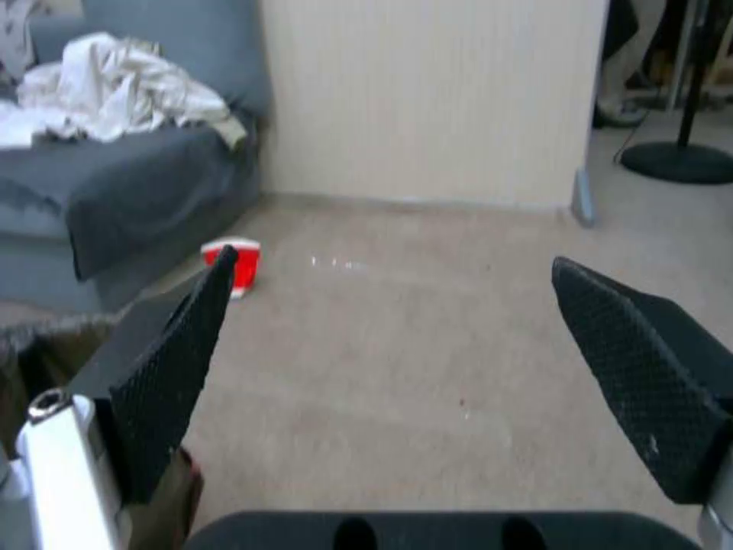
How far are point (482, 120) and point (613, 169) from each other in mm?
760

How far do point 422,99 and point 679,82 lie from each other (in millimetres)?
2501

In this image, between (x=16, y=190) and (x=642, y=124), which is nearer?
(x=16, y=190)

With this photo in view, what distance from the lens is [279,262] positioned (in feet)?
3.689

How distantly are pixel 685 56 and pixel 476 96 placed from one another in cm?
235.4

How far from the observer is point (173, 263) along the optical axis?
112.0 centimetres

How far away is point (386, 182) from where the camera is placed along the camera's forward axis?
4.761 feet

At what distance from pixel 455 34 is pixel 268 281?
0.856m

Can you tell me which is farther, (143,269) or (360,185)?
(360,185)

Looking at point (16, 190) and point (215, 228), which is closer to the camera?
point (16, 190)

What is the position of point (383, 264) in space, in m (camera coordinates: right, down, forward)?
(0.042, -0.029, 1.088)

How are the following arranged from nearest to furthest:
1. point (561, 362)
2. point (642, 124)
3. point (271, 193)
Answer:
1. point (561, 362)
2. point (271, 193)
3. point (642, 124)

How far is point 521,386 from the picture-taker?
70.3 centimetres

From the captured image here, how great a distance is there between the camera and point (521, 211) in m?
1.332

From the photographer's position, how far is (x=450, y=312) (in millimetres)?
895

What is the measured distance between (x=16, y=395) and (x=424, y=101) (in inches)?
48.04

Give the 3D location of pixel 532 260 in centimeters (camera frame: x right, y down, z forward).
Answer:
(46.6, -3.7, 106.3)

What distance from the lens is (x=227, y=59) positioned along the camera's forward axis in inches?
49.82

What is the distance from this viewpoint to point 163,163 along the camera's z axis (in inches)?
39.53

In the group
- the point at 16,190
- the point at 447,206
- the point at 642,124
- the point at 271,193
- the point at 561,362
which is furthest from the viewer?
the point at 642,124

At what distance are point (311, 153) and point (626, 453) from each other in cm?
123.6

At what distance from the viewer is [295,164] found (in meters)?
1.506

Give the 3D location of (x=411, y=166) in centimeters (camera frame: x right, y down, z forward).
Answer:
(15.9, -31.7, 141.0)
